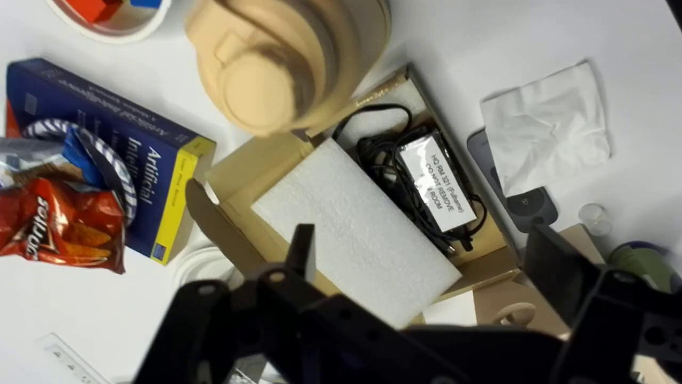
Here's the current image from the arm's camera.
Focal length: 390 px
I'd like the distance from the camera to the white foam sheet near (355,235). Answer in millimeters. 439 mm
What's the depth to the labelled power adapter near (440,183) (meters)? 0.401 m
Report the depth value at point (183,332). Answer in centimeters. 9.1 cm
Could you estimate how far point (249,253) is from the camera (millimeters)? 439 mm
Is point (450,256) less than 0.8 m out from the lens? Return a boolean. true
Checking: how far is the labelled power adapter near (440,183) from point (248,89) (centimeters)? 26.9 cm
